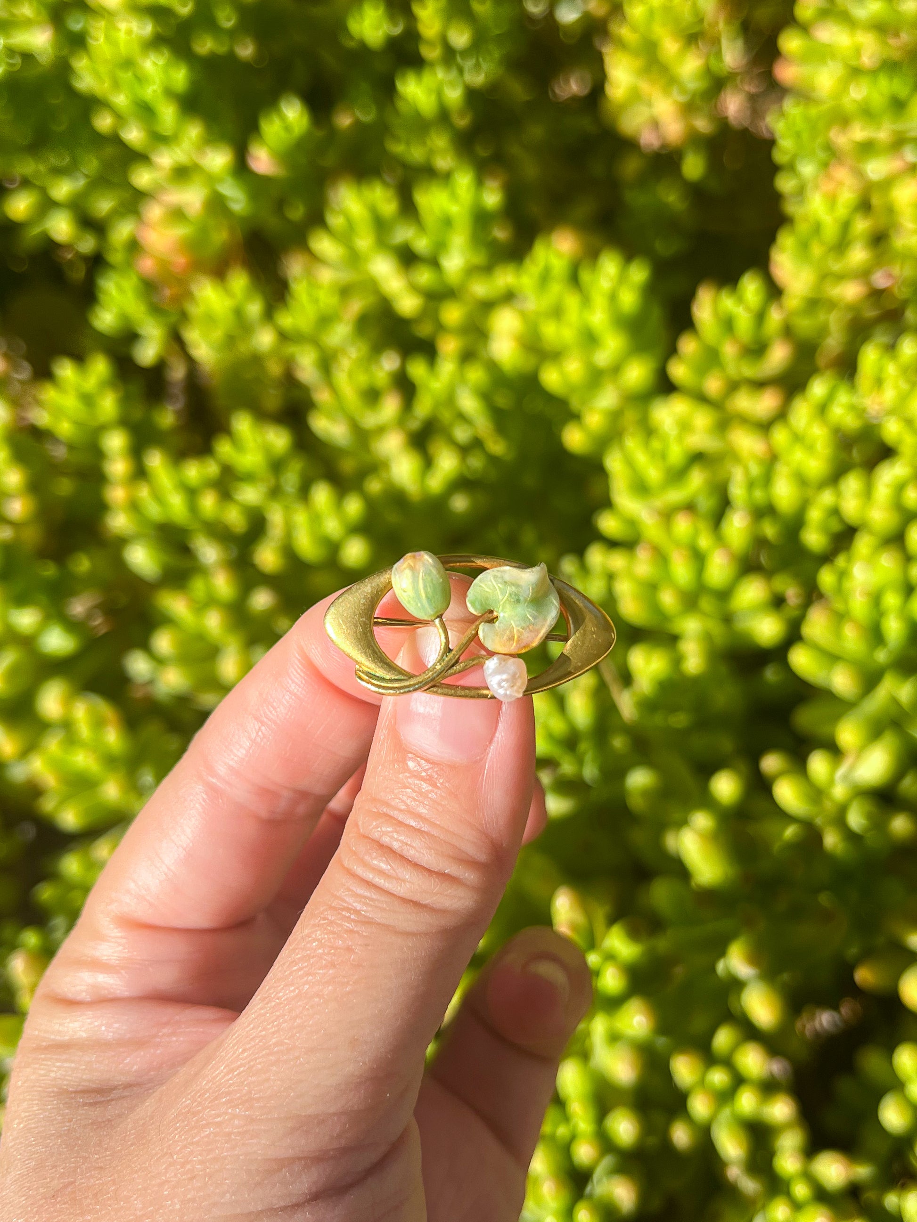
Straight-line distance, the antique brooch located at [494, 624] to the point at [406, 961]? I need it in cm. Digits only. 3.7
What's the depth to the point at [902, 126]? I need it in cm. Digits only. 20.9
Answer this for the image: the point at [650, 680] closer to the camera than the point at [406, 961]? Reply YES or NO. NO
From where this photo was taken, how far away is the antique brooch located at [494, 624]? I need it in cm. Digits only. 14.0
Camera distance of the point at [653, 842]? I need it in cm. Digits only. 19.5
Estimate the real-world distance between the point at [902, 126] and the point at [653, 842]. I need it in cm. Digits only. 12.3
